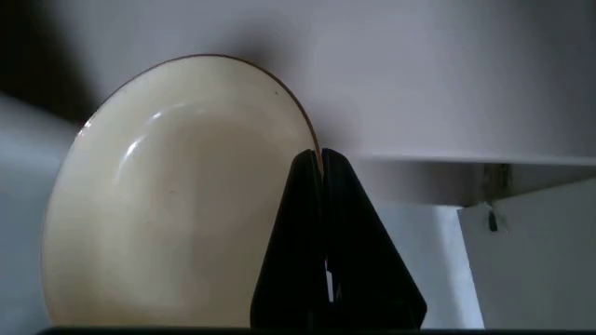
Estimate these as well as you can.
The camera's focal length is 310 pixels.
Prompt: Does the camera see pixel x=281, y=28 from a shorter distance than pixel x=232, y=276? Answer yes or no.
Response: no

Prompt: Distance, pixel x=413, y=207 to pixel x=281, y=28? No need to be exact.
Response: 35 cm

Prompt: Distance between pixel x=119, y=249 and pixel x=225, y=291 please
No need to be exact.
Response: 7 cm

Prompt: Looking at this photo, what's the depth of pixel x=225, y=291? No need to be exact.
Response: 17 cm

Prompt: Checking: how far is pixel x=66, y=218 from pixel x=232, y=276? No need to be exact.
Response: 10 cm

